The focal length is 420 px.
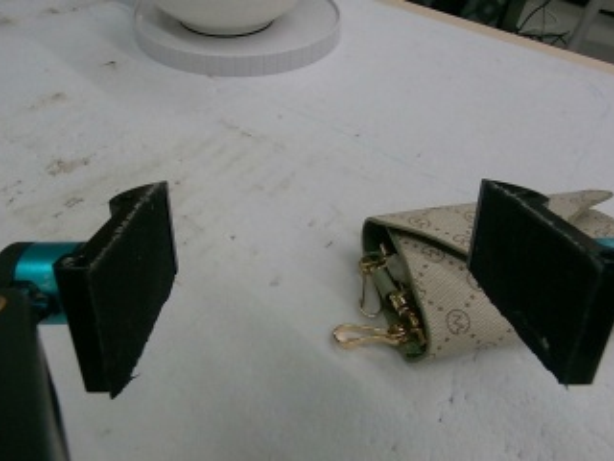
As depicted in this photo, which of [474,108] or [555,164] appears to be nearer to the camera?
[555,164]

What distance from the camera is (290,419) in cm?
13.8

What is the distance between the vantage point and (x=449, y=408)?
0.145 m

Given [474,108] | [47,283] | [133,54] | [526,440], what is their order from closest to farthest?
[47,283] < [526,440] < [474,108] < [133,54]

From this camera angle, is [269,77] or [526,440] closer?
[526,440]

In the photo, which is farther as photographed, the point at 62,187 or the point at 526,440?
the point at 62,187

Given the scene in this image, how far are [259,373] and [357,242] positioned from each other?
0.244 ft

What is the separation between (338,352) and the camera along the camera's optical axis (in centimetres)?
15.5

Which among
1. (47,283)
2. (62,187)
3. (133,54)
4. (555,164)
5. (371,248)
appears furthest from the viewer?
(133,54)

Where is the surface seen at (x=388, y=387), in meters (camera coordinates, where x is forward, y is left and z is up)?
(0.148, -0.029, -0.055)

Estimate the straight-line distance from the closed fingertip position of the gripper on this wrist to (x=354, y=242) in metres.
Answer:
0.080

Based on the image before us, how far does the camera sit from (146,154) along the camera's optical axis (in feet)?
0.738

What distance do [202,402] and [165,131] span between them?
0.161m

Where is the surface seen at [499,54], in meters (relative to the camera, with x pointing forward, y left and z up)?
(0.334, -0.152, 0.139)

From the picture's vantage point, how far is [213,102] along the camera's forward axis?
265mm

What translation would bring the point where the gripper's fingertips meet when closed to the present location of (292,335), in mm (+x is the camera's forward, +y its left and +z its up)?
(46, 9, -31)

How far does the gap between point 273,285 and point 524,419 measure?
10.2 cm

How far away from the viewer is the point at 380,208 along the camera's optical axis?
20.6 cm

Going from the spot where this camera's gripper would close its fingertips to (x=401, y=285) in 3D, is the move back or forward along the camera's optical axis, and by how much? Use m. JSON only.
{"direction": "forward", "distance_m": 0.048}

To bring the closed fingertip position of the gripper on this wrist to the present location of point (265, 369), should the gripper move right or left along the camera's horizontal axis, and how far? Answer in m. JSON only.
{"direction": "left", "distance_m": 0.019}

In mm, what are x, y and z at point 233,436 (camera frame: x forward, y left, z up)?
(133, 24, -67)

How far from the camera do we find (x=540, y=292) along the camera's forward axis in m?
0.085

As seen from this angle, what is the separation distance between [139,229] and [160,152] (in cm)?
15.3

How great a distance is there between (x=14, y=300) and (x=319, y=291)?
120 millimetres

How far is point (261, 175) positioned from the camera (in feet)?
0.713

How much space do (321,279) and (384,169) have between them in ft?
0.265

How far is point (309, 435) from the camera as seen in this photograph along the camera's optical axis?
0.135 metres
